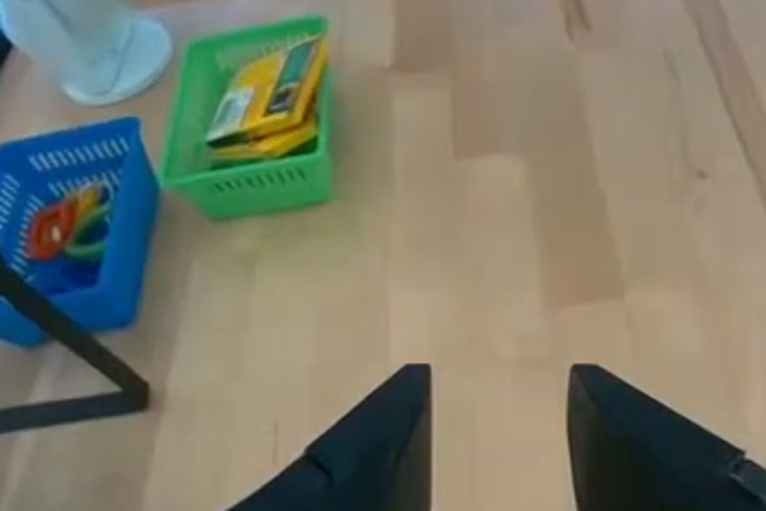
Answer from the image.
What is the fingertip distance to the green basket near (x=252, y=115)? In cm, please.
43

